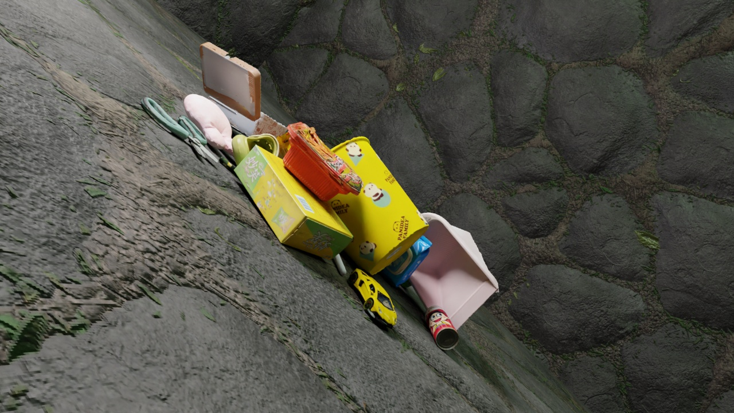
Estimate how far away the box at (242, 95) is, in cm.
126.3
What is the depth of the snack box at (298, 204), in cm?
99.5
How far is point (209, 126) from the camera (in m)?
1.07
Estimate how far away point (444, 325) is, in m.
1.20
